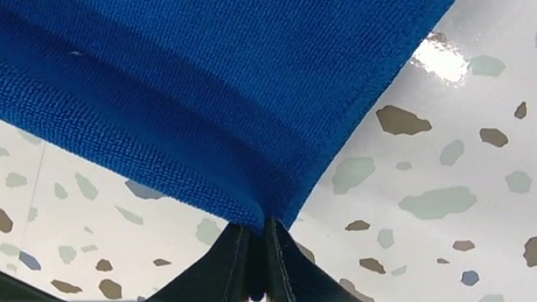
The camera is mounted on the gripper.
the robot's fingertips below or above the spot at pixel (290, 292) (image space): Above.
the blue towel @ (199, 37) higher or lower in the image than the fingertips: Higher.
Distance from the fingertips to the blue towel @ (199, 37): 6.4 cm.
